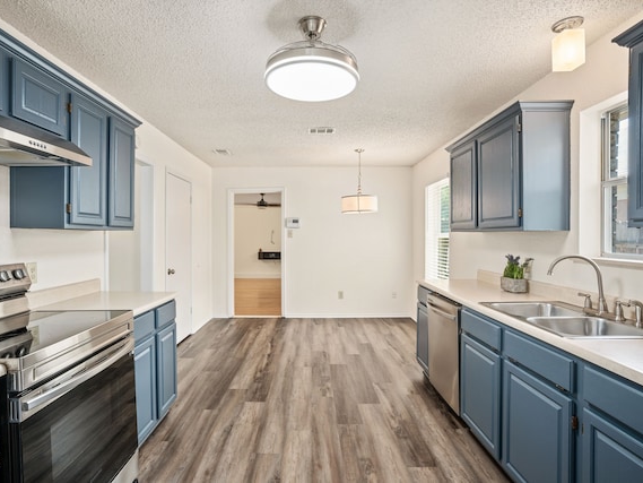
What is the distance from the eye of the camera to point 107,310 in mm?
2012

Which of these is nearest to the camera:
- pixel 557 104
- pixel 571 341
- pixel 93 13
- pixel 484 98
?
pixel 571 341

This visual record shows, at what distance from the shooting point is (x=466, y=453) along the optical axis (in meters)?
2.28

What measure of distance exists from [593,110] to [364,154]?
9.56ft

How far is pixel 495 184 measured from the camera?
2.71 m

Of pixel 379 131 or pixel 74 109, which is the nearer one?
pixel 74 109

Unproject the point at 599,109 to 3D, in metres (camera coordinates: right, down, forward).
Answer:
(1.68, -0.80, 2.23)

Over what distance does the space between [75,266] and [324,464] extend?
2162mm

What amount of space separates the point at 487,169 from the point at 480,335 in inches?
51.3

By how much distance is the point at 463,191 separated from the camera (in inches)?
128

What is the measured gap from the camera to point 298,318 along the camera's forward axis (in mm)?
5737

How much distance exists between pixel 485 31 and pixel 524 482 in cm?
237

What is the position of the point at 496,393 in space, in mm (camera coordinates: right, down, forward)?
(981, 851, 2053)

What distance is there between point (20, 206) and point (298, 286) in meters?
4.16

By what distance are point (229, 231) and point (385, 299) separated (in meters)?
2.75

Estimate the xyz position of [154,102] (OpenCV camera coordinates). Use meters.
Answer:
(-1.41, -1.17, 2.99)

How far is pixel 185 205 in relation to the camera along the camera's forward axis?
458cm

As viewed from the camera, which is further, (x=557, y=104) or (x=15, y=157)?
(x=557, y=104)

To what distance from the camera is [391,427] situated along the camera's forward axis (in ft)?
8.43

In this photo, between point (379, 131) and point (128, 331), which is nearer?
point (128, 331)

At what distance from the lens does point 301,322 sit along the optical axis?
215 inches

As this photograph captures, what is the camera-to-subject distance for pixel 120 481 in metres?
1.80

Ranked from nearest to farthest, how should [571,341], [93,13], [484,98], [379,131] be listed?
[571,341]
[93,13]
[484,98]
[379,131]
